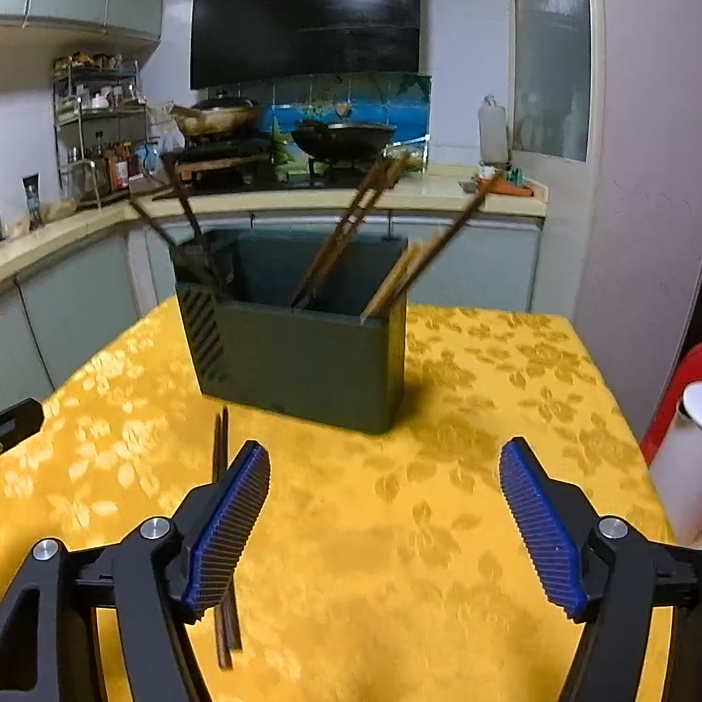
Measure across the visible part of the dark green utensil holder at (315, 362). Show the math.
True span ≈ 16.6 cm
Edge pixels: (282, 412), (292, 231)
Span in pixels = sqrt((292 - 282)^2 + (412 - 231)^2) = 181 px
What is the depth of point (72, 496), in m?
0.265
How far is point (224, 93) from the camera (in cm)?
129.4
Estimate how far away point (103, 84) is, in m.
1.056
